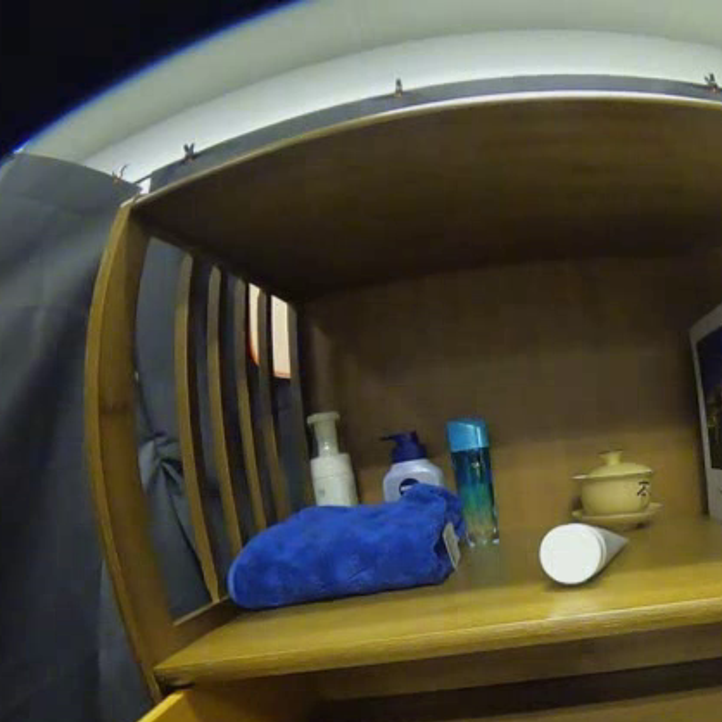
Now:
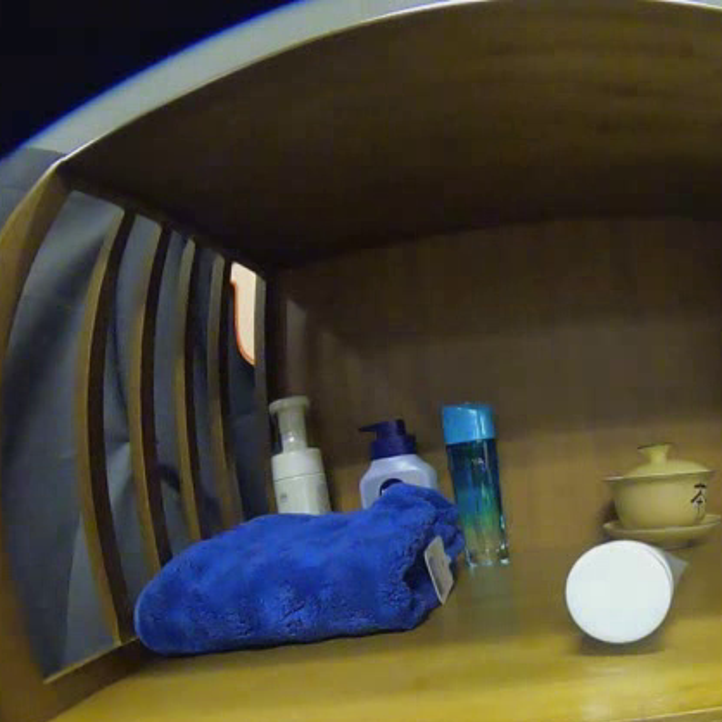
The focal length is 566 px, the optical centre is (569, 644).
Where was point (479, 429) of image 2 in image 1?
[476, 439]
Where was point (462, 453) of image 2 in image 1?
[463, 458]
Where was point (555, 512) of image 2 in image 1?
[536, 502]
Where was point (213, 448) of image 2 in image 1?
[269, 452]
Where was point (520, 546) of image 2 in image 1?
[509, 529]
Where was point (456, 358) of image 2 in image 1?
[455, 378]
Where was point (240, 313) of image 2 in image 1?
[277, 338]
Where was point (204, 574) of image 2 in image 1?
[284, 549]
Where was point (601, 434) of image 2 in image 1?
[572, 441]
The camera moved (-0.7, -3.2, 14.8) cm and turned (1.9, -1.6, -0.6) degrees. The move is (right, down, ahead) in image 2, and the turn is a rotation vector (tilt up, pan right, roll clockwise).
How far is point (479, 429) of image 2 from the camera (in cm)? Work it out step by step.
Match in image 1: (476, 439)
Lens distortion: too large to triangulate
Depth ≈ 44.2 cm
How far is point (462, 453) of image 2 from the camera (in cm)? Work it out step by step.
Match in image 1: (463, 458)
Lens distortion: too large to triangulate
Depth ≈ 45.2 cm
